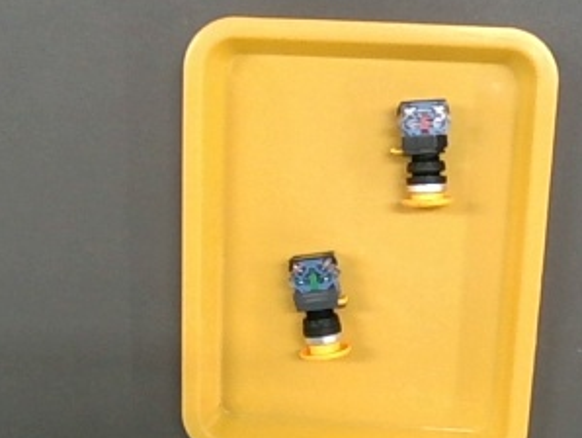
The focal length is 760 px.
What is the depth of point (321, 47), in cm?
54.8
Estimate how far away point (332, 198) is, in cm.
58.0
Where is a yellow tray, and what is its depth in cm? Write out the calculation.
Position in the image: (213, 239)
Opposite edges: (182, 238), (543, 254)
Apparent size = √((543 - 182)² + (254 - 238)²) = 361 px
True size ≈ 26.7 cm
Depth = focal length × true size / apparent size = 760 × 26.7 / 361 = 56.2 cm
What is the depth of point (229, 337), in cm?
60.4
